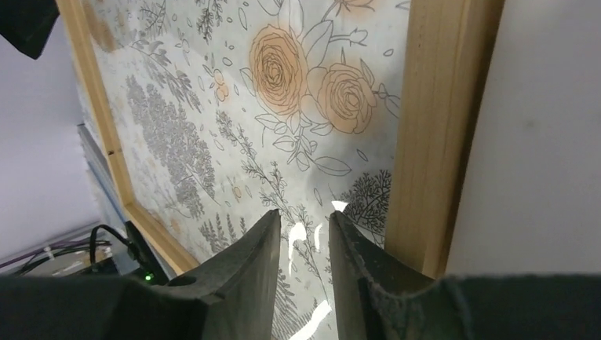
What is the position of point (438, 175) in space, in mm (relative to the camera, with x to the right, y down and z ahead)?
(39, 2, 93)

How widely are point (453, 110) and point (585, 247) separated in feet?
0.153

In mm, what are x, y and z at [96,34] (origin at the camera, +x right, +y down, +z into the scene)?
(-199, -131, 332)

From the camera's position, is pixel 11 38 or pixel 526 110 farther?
pixel 11 38

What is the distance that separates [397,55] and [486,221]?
0.187ft

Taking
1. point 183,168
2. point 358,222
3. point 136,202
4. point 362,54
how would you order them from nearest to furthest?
point 362,54, point 358,222, point 183,168, point 136,202

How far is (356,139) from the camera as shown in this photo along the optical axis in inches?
5.13

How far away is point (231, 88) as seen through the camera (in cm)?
18.4

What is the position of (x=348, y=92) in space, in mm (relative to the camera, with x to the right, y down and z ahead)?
(18, -29, 125)

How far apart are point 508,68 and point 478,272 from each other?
0.201 ft

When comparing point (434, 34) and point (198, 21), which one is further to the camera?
point (198, 21)

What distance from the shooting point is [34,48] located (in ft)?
1.158

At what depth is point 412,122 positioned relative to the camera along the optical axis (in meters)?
0.095

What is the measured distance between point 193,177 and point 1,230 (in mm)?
597

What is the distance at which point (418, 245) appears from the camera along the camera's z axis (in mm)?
105

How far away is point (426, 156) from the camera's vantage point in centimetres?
9.4

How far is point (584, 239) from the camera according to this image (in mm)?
81

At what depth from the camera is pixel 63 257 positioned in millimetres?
729

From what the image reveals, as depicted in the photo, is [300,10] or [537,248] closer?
[537,248]

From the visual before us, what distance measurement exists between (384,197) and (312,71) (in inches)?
2.25

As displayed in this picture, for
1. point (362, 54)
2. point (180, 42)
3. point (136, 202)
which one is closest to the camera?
point (362, 54)

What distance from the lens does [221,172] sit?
0.226 m

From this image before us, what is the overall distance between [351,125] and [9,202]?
71.4cm
